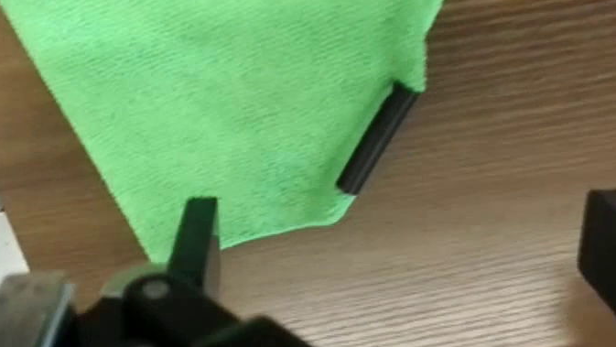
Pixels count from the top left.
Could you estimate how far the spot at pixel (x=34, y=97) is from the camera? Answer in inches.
11.1 inches
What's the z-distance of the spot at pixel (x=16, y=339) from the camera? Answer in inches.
3.9 inches
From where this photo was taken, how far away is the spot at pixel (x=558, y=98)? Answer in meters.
0.285 meters
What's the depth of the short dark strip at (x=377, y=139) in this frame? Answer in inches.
10.9 inches
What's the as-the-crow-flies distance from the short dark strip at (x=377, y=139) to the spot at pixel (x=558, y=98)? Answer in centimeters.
7.9 centimeters
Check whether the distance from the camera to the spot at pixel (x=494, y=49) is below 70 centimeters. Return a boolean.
True
